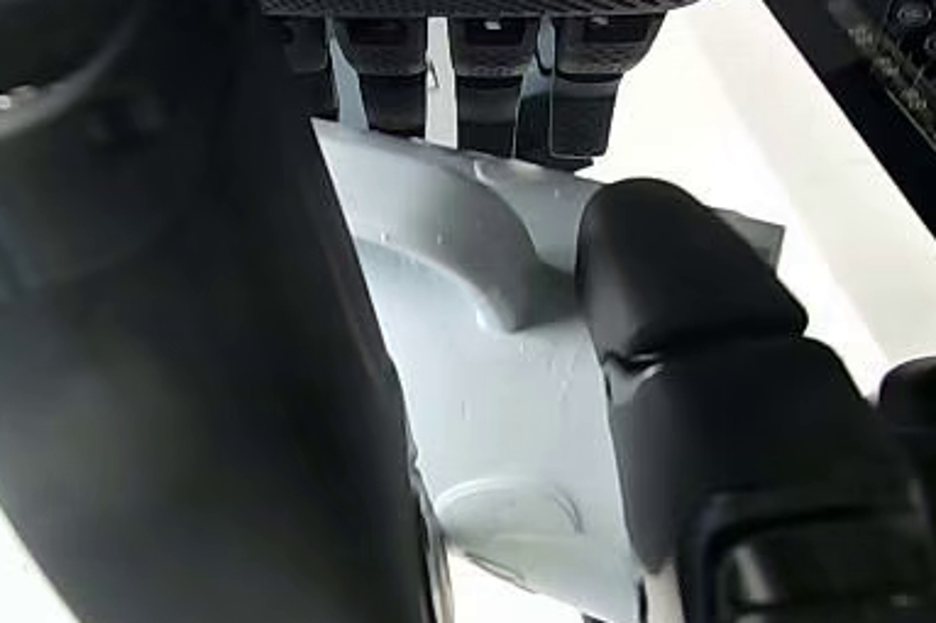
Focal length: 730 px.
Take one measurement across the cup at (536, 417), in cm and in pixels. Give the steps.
Physical size ≈ 7.4 cm
Edge pixels: (455, 152), (598, 617)
Size in pixels = sqrt((598 - 455)^2 + (617 - 152)^2) = 486 px
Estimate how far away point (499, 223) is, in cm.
9.9
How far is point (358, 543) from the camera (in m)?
0.068
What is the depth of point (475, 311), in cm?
10.1
